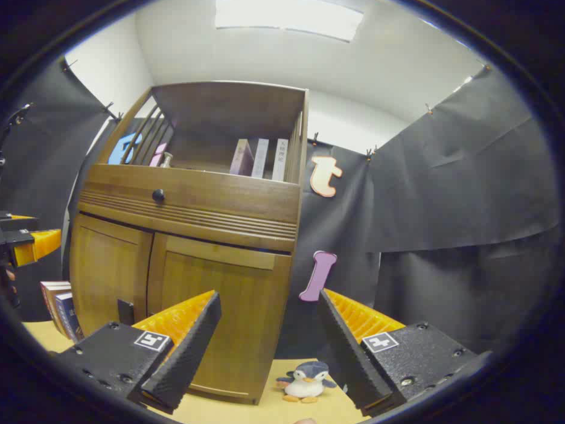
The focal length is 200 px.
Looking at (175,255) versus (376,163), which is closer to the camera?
(175,255)

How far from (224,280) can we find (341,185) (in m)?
0.991

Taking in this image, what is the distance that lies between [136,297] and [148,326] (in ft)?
1.172

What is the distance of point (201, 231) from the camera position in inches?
13.66

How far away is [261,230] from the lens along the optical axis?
36.7 centimetres

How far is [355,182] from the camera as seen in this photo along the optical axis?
3.836 ft

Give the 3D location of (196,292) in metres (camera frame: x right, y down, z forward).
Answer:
(-0.166, 0.178, 0.320)

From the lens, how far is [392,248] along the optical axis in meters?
0.803

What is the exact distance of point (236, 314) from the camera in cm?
32.0

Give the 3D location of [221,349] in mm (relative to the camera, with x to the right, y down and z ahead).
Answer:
(-123, 328, 294)

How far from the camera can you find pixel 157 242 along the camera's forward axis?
1.089ft

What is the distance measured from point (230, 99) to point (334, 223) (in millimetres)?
862

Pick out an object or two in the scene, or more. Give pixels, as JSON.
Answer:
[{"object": "small penguin toy", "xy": [306, 380]}, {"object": "desk", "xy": [268, 412]}]

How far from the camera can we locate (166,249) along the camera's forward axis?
1.089 ft

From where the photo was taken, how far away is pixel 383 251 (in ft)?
2.832

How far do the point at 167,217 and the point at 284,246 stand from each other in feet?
0.814

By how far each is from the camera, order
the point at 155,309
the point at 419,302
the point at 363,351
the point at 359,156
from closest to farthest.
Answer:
the point at 363,351 → the point at 155,309 → the point at 419,302 → the point at 359,156

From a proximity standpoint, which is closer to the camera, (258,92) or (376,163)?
(258,92)
